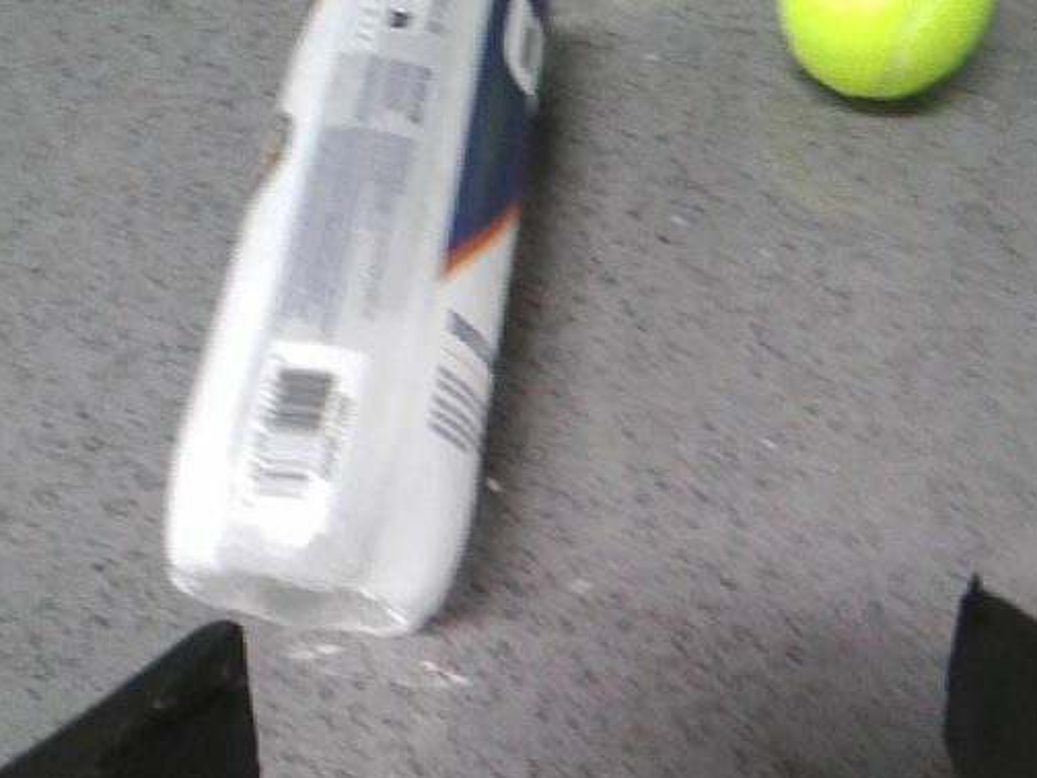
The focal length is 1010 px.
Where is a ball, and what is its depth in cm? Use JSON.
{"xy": [883, 11], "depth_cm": 31.0}
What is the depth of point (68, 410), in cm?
31.6
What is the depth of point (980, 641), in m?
0.105
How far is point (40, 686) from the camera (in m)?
0.279
